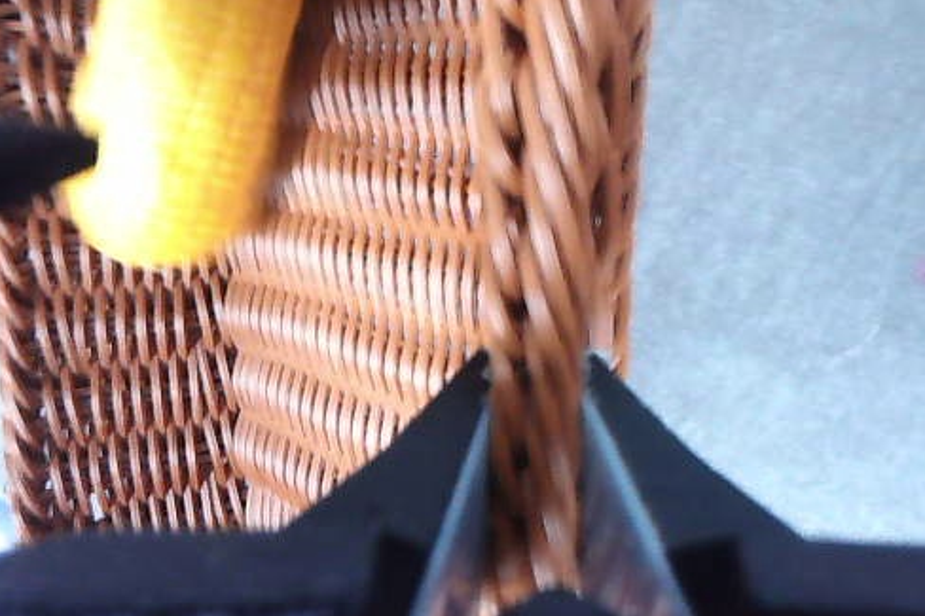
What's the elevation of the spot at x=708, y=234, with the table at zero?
Roughly 0.0 cm

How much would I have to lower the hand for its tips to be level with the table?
Roughly 20.0 cm

